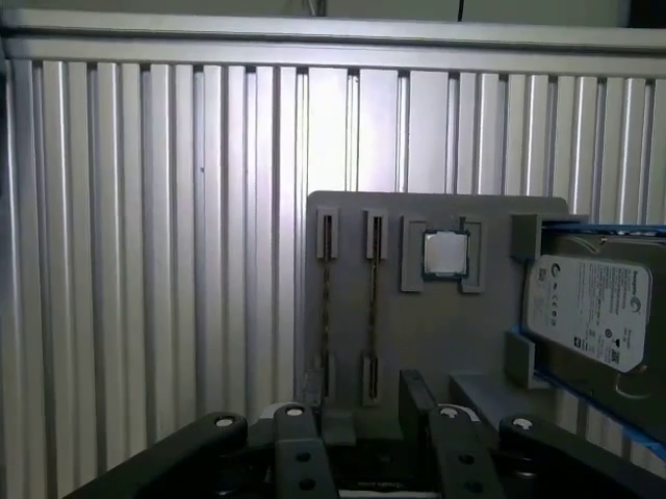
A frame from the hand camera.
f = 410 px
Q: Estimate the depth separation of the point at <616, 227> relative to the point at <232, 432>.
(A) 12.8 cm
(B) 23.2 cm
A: (A) 12.8 cm
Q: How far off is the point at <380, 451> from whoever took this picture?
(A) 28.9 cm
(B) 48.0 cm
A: (A) 28.9 cm
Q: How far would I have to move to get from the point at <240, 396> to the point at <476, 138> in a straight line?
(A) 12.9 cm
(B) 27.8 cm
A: (B) 27.8 cm
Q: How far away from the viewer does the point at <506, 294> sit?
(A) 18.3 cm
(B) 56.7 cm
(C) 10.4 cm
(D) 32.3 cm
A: (D) 32.3 cm
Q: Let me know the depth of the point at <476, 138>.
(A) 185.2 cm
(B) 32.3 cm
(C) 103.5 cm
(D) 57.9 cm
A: (B) 32.3 cm
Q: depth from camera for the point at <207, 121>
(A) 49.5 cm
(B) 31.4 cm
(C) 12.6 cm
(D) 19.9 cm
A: (B) 31.4 cm
